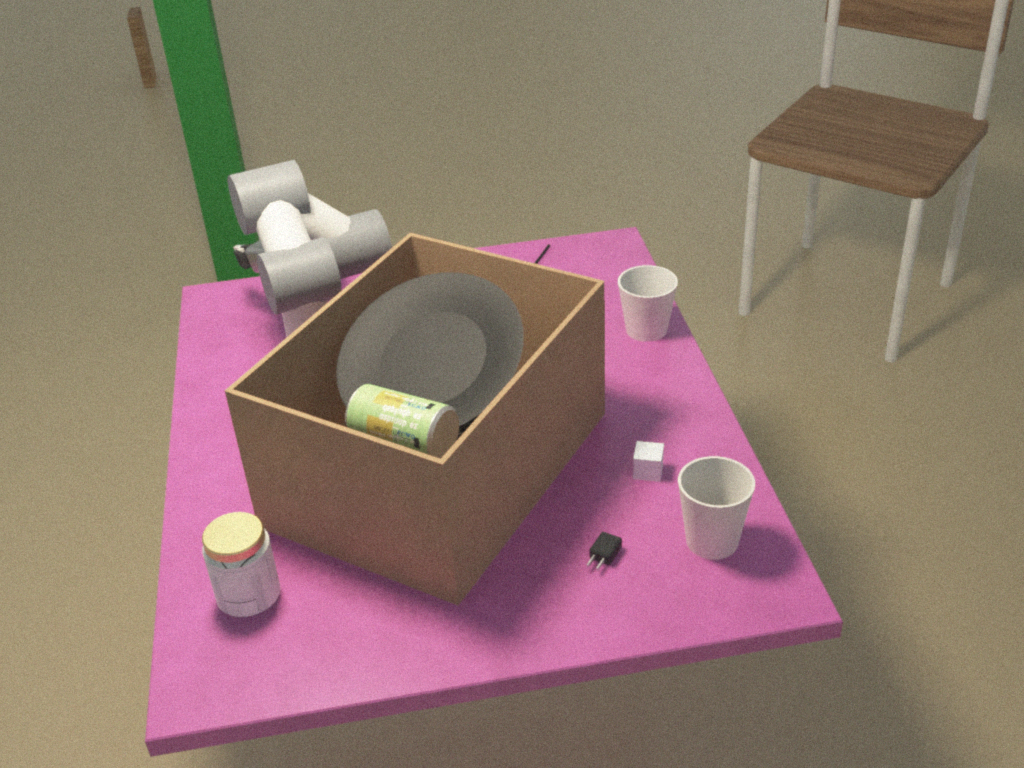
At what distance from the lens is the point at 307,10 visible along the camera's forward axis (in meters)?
4.920

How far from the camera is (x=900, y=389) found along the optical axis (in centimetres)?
275.3

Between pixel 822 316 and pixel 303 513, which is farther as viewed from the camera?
pixel 822 316

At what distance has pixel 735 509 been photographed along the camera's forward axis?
1.394 metres

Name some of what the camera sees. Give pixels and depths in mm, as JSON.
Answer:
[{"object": "plate", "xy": [435, 342], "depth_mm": 1532}, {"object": "charger", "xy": [604, 549], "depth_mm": 1453}]

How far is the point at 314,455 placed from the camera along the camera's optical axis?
139.1cm

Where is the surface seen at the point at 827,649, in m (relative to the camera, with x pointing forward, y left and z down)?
(2.166, -0.567, 0.477)

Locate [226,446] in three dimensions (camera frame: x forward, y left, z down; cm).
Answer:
(167.3, 39.6, 8.7)

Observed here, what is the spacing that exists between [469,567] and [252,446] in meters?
0.298

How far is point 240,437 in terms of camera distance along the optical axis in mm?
1446

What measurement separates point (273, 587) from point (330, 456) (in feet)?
0.583

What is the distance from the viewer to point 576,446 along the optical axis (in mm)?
1624

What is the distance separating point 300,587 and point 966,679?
1.259m

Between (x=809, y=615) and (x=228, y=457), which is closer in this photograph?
(x=809, y=615)

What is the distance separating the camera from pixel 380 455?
52.34 inches

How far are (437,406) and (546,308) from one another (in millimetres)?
304

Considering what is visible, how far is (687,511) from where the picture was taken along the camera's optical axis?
142.3 cm

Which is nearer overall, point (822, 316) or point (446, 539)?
point (446, 539)
